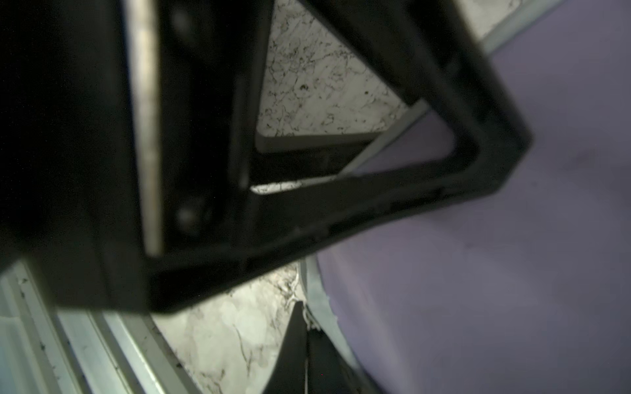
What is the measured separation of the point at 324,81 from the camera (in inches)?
5.18

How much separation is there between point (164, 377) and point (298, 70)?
18.2 centimetres

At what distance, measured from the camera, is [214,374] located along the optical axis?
0.365ft

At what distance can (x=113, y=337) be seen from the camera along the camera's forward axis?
0.138 metres

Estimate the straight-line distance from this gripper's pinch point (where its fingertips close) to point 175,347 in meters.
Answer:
0.083

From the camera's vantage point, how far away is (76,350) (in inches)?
5.72

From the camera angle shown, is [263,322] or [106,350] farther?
[106,350]

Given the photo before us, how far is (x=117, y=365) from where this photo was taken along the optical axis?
5.19 inches

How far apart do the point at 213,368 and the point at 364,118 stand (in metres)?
0.143

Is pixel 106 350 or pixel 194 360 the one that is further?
pixel 106 350

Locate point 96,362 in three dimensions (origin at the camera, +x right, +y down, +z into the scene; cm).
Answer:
(-13.1, 10.0, 13.7)

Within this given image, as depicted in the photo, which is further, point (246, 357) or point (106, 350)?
point (106, 350)

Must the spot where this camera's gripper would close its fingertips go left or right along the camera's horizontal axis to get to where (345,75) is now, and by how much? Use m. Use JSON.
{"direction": "right", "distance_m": 0.022}

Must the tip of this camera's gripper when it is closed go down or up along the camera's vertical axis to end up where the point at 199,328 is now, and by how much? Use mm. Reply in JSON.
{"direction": "down", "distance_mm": 19}

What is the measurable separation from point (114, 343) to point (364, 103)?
0.660ft

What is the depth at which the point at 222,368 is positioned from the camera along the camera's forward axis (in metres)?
0.110

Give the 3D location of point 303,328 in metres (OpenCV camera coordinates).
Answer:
(-0.001, 0.045, 0.077)

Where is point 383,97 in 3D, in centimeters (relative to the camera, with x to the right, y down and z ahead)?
(4.0, -4.6, 11.6)

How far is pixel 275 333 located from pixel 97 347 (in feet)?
0.411

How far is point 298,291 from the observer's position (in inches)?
4.17

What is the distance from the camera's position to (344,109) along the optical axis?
12.4 cm

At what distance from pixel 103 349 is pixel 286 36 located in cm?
22.0

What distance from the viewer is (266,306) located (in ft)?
0.360

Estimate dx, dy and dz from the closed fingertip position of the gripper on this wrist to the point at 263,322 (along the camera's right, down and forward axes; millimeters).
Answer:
(-22, 10, 13)
